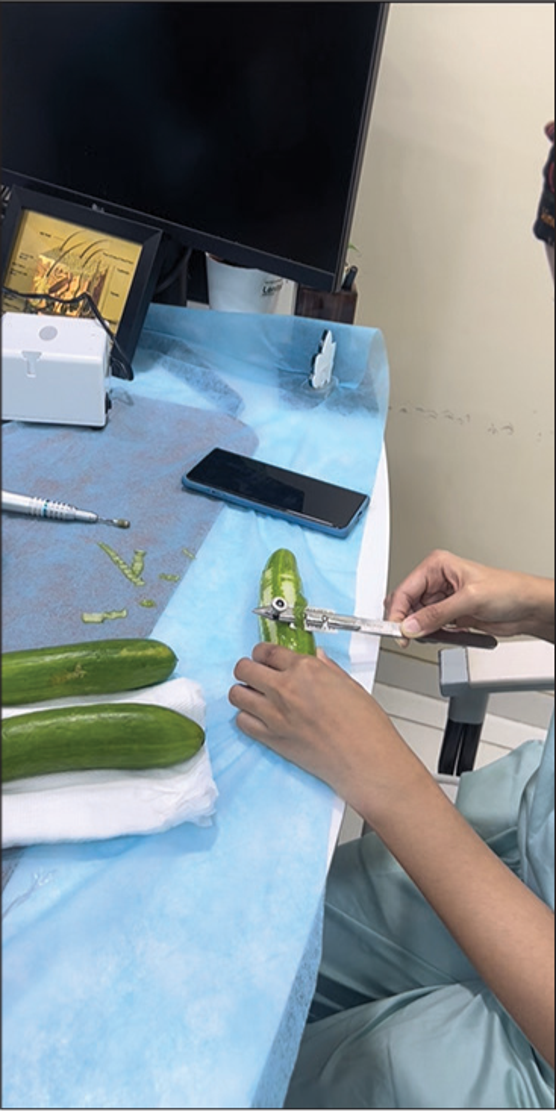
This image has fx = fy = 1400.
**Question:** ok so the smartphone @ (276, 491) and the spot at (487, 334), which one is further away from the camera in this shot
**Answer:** The spot at (487, 334).

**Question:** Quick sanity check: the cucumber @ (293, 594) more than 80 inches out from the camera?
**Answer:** No.

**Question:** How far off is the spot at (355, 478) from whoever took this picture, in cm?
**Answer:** 127.7 centimetres.

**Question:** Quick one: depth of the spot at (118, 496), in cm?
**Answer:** 120.4 centimetres.

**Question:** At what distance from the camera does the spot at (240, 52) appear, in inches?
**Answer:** 48.2 inches.

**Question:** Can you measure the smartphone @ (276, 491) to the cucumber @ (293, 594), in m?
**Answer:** 0.172 metres.

